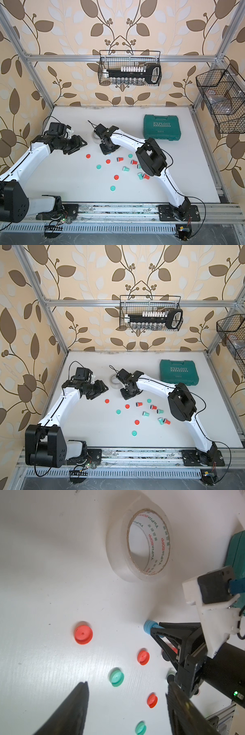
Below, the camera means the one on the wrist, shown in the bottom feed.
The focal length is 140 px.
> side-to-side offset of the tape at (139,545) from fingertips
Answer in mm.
right: 19 mm
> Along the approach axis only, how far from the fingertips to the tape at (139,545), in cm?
about 19.5 cm
